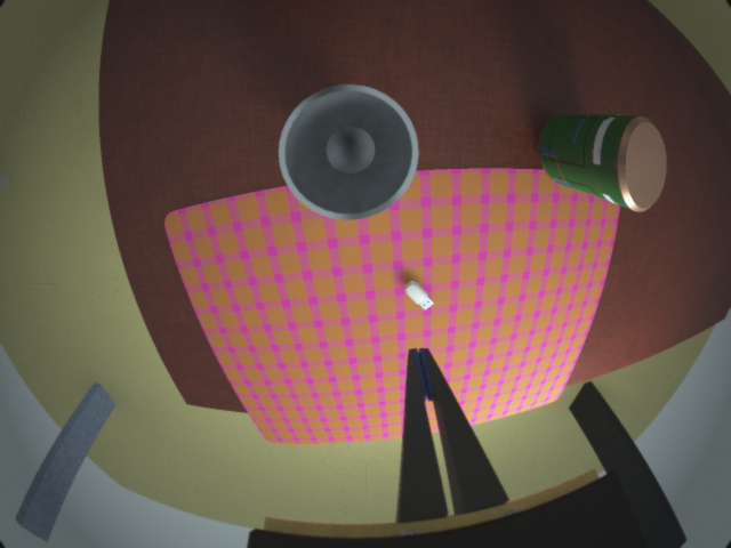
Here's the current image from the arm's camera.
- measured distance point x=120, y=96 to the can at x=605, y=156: 438 mm
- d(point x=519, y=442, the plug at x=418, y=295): 2145 mm
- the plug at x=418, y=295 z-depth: 272 mm
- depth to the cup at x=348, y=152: 217 mm
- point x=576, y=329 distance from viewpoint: 325 mm
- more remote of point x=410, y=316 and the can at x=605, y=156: Point x=410, y=316
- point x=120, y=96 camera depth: 170 mm
